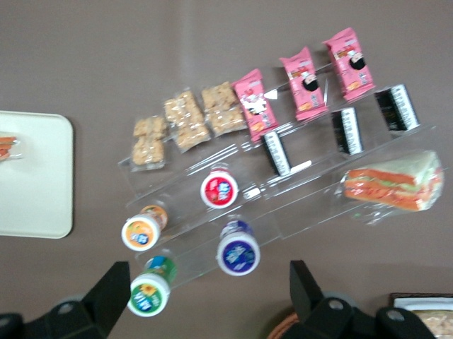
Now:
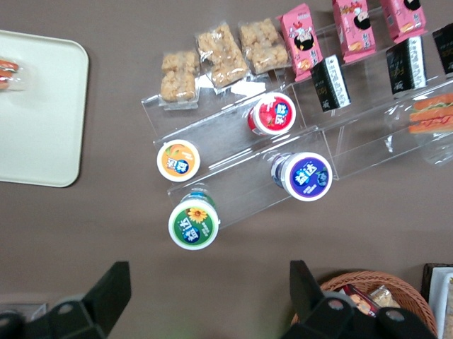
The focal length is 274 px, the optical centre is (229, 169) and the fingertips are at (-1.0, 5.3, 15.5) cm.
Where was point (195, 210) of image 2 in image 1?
[146, 285]
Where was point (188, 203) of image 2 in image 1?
[142, 279]
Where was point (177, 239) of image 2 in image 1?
[134, 308]
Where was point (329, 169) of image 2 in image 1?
[256, 249]
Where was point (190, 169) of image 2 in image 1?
[150, 239]
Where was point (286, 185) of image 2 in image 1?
[219, 262]
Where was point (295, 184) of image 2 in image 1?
[226, 263]
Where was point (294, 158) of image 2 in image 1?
[226, 241]
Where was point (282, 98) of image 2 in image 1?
[224, 178]
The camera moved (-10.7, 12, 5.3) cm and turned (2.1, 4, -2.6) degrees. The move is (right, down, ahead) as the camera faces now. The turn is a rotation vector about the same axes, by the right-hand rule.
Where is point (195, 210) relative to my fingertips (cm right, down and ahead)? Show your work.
In image 1: (146, 285)
Lens distortion: small
With the camera's turn undone = (146, 285) rotated by (-2.1, -4, 2.6) degrees = (117, 296)
Parallax in y = 296 - 210 = 86 px
Pixels from centre = 296 - 169 = 127 px
Depth = (focal length · move down - pixels from centre · move ahead) / parallax = (274 · 12 - 127 · 5.3) / 86 = (3288 - 673.1) / 86 = 2614.9 / 86 = 30.4 cm
Right of the camera = (x - centre x) · depth / focal length = (195 - 229) · 30.4 / 274 = -3.8 cm
Down from the camera = (y - centre y) · depth / focal length = (210 - 169) · 30.4 / 274 = 4.5 cm
From the fingertips = (right, down, depth) - fingertips = (-3.8, 4.5, 30.4) - (-1.0, 5.3, 15.5) = (-2.8, -0.8, 14.9) cm
If I closed now, would that point be between the fingertips? no
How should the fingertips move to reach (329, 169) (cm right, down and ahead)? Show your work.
In image 1: (256, 249)
Lens distortion: small
With the camera's turn undone = (256, 249) rotated by (-2.1, -4, 2.6) degrees = (233, 260)
Parallax in x = 233 - 329 = -96 px
Pixels from centre = 233 - 229 = 4 px
Depth = (focal length · move right - pixels from centre · move ahead) / parallax = (274 · (-10.7) - 4 · 5.3) / (-96) = (-2931.8 - 21.2) / (-96) = -2953 / (-96) = 30.8 cm
Right of the camera = (x - centre x) · depth / focal length = (329 - 229) · 30.8 / 274 = 11.2 cm
Down from the camera = (y - centre y) · depth / focal length = (169 - 169) · 30.8 / 274 = 0.0 cm
From the fingertips = (right, down, depth) - fingertips = (11.2, 0.0, 30.8) - (-1.0, 5.3, 15.5) = (12.2, -5.3, 15.3) cm
If I closed now, would that point be between the fingertips? no
